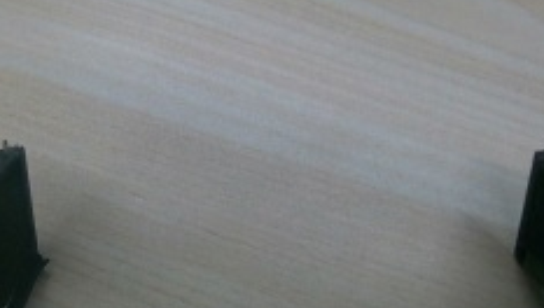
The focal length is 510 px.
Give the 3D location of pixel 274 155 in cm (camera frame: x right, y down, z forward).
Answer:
(0.0, 0.0, 10.8)

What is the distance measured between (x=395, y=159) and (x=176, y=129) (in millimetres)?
47

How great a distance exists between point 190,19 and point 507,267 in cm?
8.7

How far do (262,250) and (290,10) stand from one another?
0.198 feet

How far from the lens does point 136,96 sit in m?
0.112

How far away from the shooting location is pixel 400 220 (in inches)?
4.11

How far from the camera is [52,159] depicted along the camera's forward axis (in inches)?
4.08

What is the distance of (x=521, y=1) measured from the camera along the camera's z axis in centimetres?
13.2

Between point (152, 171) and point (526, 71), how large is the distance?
0.089 metres

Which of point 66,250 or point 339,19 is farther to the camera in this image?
point 339,19

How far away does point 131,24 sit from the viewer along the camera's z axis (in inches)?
4.72

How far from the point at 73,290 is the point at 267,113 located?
53mm

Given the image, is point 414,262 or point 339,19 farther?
point 339,19

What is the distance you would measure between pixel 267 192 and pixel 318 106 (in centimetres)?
2.4

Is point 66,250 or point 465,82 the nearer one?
point 66,250

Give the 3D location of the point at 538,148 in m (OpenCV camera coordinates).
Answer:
(0.057, -0.001, 0.114)

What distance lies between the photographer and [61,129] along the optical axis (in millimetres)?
107

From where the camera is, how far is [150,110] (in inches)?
4.35

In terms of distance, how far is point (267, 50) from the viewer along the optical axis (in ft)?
0.392

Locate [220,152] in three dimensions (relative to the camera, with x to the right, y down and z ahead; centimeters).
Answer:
(-1.1, 0.0, 10.7)

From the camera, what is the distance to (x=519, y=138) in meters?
0.115
